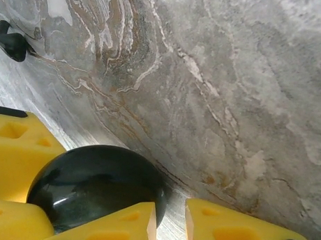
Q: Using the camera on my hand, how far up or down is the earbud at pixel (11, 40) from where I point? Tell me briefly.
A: 1.6 inches up.
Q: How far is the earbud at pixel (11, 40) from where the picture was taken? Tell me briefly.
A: Looks like 5.9 inches.
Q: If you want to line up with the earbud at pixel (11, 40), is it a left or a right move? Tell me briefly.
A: Confirmed: left.
